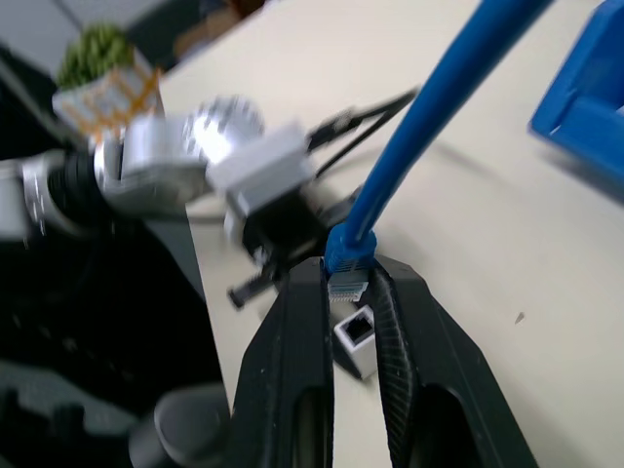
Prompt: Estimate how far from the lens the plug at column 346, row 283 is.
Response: 97 millimeters

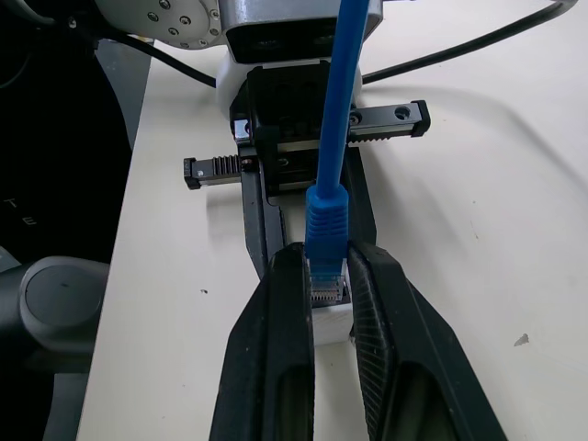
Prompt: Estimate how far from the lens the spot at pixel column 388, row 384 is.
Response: 61 millimeters

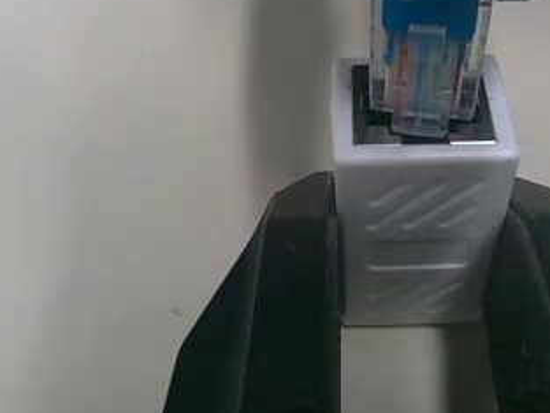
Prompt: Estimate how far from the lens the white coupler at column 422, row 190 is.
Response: 77 millimeters

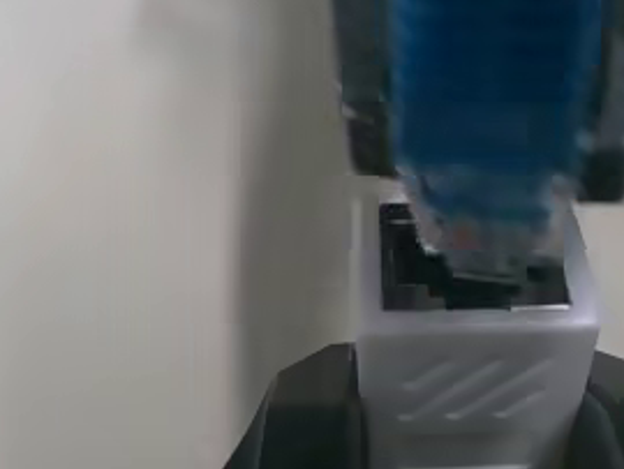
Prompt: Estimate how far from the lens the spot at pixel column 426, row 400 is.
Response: 79 millimeters

